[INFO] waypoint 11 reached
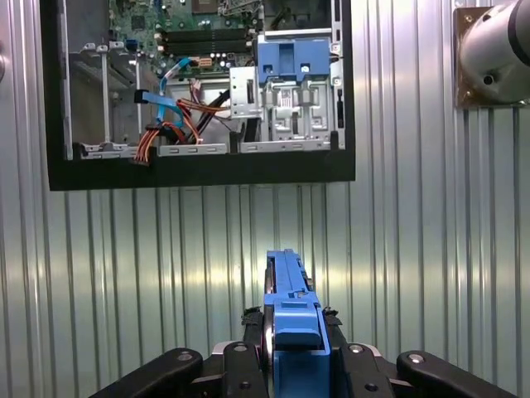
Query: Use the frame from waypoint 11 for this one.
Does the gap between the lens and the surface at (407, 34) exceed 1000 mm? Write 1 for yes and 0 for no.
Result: 0
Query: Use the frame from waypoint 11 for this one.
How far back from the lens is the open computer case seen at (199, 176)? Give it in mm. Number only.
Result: 376
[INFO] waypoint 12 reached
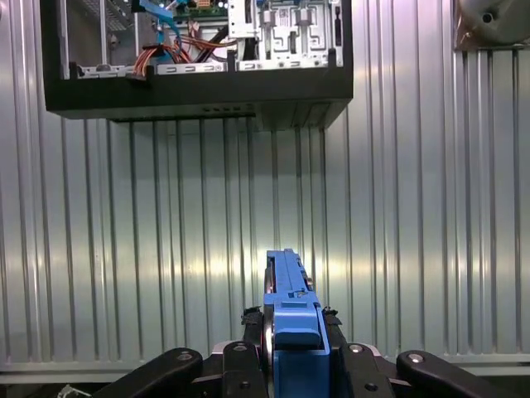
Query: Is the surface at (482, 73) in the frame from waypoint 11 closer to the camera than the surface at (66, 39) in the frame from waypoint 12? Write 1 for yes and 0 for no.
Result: 0
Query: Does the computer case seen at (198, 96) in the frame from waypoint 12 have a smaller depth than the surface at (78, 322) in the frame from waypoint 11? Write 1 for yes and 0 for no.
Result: 1
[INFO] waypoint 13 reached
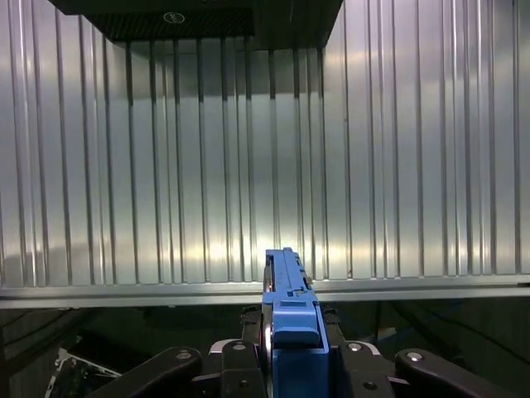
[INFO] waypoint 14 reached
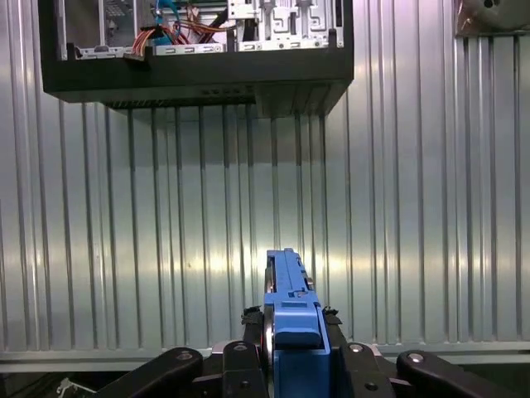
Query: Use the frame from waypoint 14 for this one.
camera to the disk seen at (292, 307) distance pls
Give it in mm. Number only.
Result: 128
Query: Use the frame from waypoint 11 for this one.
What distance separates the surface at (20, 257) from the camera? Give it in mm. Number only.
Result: 558
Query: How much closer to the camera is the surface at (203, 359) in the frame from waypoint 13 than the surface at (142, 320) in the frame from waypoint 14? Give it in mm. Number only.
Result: 438
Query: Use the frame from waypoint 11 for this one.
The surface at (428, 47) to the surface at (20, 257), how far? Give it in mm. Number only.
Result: 774
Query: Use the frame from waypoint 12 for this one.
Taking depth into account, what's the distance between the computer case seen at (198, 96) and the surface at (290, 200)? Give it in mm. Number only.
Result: 235
